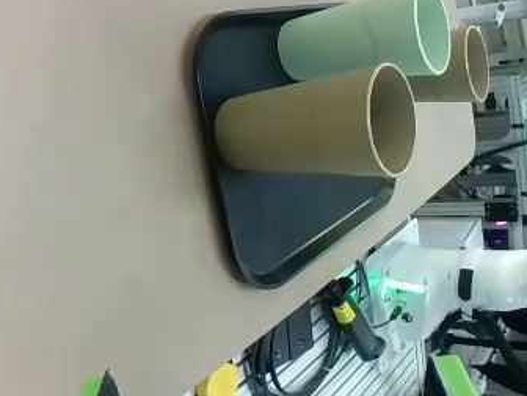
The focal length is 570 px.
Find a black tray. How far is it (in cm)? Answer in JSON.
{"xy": [281, 217], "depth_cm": 57.2}
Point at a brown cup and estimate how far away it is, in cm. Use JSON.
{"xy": [347, 123], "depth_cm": 39.9}
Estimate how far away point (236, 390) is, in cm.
69.2
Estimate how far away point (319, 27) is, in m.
0.536
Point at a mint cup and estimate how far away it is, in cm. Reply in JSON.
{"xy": [400, 29], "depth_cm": 47.2}
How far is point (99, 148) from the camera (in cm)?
40.8
